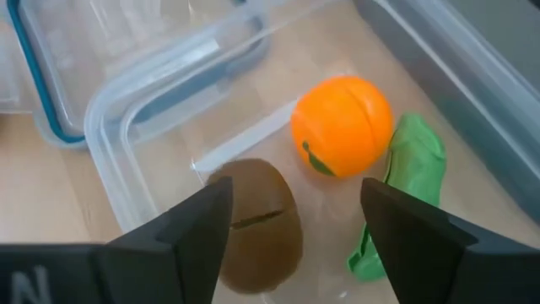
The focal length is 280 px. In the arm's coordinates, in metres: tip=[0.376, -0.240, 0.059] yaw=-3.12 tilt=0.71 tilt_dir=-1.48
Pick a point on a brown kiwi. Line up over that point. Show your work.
Brown kiwi: pixel (265, 246)
Where the gripper would land: (294, 206)
Error right in the picture: about -0.013 m
Error up in the picture: about -0.018 m
Picture right, in the arm's axes = (cos(yaw), sin(yaw)) = (cos(-3.12), sin(-3.12)) = (-1.000, -0.022)
Picture up, in the arm's axes = (-sin(yaw), cos(yaw)) = (0.022, -1.000)
Move = error right * picture right + error up * picture up = -0.013 * (-1.000, -0.022) + (-0.018) * (0.022, -1.000) = (0.013, 0.018) m
New position = tip + move = (0.376, -0.240) + (0.013, 0.018) = (0.389, -0.222) m
Distance to move = sqrt(0.013^2 + 0.018^2) = 0.022 m
Lined up to begin with (within 0.02 m)? 0.022 >= 0.02, so no
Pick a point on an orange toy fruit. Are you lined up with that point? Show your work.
Orange toy fruit: pixel (342, 123)
Where the gripper would land: (294, 206)
Error right in the picture: about 0.024 m
Error up in the picture: about 0.038 m
Picture right, in the arm's axes = (cos(yaw), sin(yaw)) = (cos(-3.12), sin(-3.12)) = (-1.000, -0.022)
Picture up, in the arm's axes = (-sin(yaw), cos(yaw)) = (0.022, -1.000)
Move = error right * picture right + error up * picture up = 0.024 * (-1.000, -0.022) + 0.038 * (0.022, -1.000) = (-0.023, -0.039) m
New position = tip + move = (0.376, -0.240) + (-0.023, -0.039) = (0.353, -0.279) m
Distance to move = sqrt((-0.023)^2 + (-0.039)^2) = 0.045 m
Lined up (within 0.02 m)? 0.045 >= 0.02, so no
